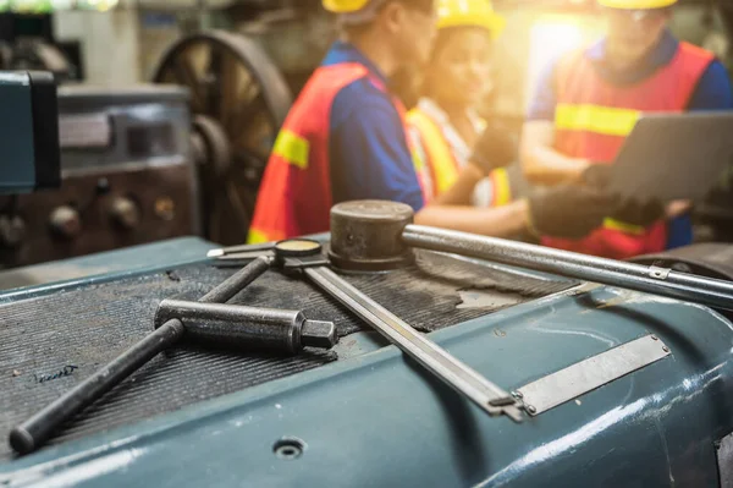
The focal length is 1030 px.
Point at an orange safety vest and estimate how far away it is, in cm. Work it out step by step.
Pixel: (609, 130)
Endpoints: (594, 252), (679, 44)
Size in the image = sqrt((679 - 594)**2 + (252 - 44)**2) = 225 px
Actual size ~ 58.5 cm
Distance = focal length * actual size / size in the image = 1030 * 58.5 / 225 = 267.8 cm
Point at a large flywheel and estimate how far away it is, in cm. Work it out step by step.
Pixel: (229, 121)
Endpoints: (221, 31), (238, 241)
Size in the image = sqrt((238 - 221)**2 + (241 - 31)**2) = 211 px
Actual size ~ 64.2 cm
Distance = focal length * actual size / size in the image = 1030 * 64.2 / 211 = 313.4 cm
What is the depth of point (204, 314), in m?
1.03
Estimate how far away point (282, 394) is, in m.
0.94
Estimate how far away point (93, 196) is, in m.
2.44
